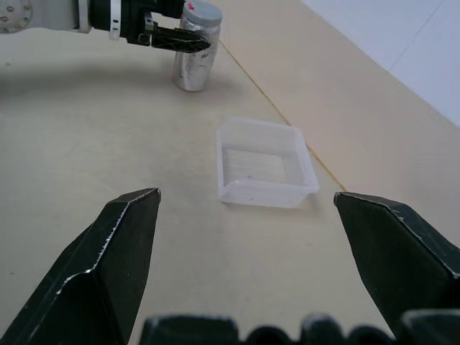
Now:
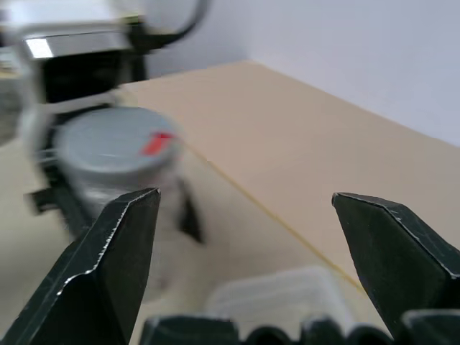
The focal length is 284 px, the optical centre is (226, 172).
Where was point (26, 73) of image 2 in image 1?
out of view
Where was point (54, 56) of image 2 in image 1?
out of view
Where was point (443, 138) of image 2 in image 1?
[431, 99]
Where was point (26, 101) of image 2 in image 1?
out of view
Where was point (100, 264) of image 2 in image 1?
on the gripper
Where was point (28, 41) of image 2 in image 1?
out of view
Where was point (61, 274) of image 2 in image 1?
on the gripper
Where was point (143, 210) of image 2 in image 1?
on the gripper
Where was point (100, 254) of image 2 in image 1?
on the gripper
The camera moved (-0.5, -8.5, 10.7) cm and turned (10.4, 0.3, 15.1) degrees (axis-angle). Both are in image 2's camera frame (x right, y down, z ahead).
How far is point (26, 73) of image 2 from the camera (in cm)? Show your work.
In image 1: out of view, so can't triangulate
Estimated depth: about 12.7 cm
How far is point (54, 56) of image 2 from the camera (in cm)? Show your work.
In image 1: out of view, so can't triangulate
Estimated depth: about 11.5 cm
